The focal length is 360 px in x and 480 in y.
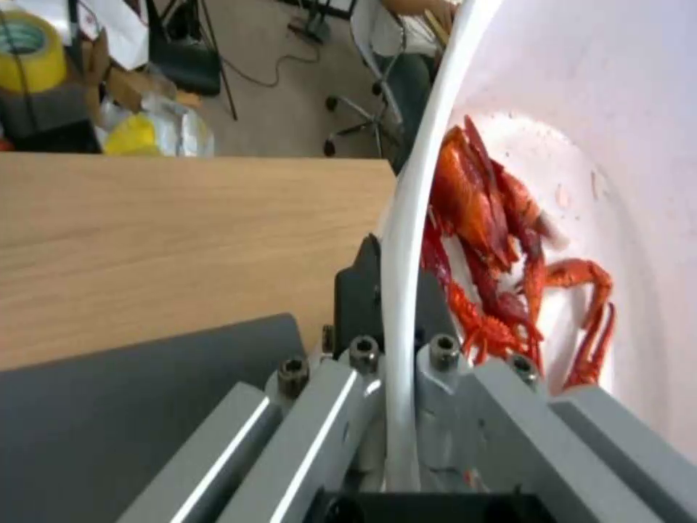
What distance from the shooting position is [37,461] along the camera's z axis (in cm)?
33.4

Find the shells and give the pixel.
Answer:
[501,239]

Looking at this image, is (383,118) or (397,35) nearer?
(397,35)

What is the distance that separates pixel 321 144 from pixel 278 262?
1625mm

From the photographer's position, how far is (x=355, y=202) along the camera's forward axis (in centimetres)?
71.6

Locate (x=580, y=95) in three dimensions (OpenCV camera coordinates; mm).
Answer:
(135, -75, 206)

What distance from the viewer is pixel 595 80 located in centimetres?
20.0

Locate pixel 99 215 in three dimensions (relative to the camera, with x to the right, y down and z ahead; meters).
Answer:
(-0.345, -0.051, 0.478)

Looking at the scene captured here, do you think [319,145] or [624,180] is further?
[319,145]

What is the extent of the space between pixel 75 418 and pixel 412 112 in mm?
1605

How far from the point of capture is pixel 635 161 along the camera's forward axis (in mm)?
211

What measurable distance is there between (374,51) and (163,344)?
165.6 centimetres

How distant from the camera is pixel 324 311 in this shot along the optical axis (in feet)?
1.83

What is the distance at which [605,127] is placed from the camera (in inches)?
8.32

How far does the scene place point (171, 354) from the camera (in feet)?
1.42

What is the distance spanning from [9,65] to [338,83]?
2064mm

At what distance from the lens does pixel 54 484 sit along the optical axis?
1.086ft

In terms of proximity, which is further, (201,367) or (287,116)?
(287,116)
